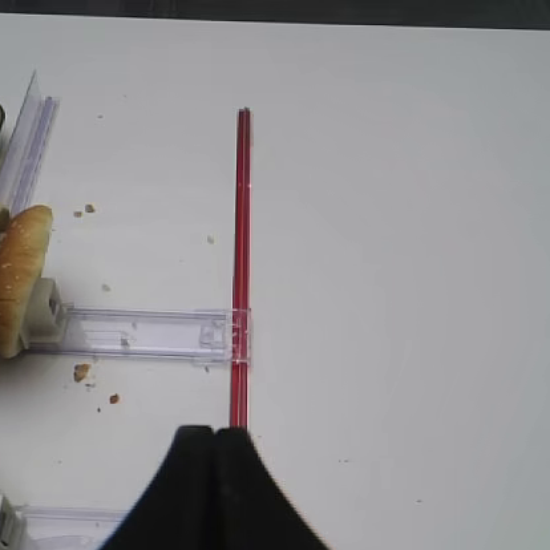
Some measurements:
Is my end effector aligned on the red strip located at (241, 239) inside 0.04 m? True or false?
False.

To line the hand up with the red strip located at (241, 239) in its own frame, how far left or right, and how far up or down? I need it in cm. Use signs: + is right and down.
[2.1, 6.0]

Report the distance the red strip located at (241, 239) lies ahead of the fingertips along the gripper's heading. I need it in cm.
33.2

